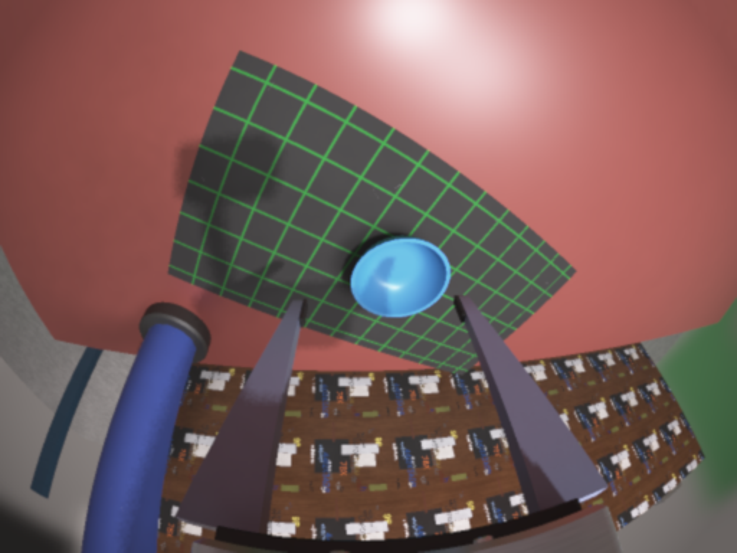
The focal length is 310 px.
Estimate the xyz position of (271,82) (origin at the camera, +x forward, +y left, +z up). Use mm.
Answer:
(174, 66, 132)

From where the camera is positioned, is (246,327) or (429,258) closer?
(429,258)

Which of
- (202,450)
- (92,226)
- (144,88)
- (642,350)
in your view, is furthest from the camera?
(642,350)

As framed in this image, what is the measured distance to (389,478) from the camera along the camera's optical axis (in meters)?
0.552

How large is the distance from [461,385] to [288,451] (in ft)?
1.534

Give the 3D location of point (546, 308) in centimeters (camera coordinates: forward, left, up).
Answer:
(34.6, -22.7, -4.1)

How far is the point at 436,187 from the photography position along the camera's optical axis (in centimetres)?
23.6

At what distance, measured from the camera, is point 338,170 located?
22.1 centimetres

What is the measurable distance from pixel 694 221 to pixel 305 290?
57.0cm

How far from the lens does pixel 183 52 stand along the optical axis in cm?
14.8

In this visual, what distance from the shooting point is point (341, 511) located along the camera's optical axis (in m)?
0.485

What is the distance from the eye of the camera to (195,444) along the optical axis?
0.542m

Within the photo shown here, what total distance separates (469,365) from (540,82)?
0.353m

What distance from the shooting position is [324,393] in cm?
70.6

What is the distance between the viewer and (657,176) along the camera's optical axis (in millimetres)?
232

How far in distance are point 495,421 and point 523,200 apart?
637mm

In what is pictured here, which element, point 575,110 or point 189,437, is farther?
point 189,437
